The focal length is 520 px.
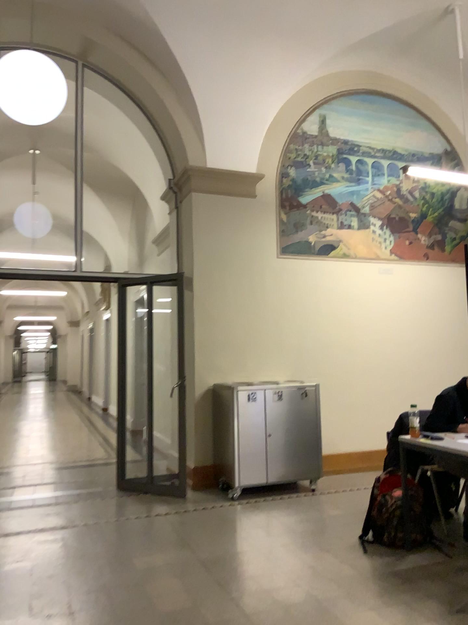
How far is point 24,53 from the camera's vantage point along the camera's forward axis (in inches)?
136

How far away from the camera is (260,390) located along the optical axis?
4.76m

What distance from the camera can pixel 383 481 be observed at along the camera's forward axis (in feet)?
11.9

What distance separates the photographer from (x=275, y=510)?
4086 mm

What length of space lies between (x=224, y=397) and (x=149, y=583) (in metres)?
2.22

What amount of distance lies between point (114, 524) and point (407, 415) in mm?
2325

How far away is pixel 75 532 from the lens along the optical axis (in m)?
3.71

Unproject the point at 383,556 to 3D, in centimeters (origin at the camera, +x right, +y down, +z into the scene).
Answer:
(91, 152, 315)

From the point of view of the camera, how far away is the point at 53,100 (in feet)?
11.5

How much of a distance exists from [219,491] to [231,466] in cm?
29

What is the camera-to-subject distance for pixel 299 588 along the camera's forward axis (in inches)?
109

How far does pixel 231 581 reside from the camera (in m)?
2.86

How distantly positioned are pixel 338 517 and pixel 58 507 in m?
2.28

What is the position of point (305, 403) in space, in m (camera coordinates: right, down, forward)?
(0.69, 0.93, 4.99)

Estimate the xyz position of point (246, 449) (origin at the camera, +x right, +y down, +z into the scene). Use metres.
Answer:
(0.12, 1.29, 4.67)

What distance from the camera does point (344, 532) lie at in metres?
3.57
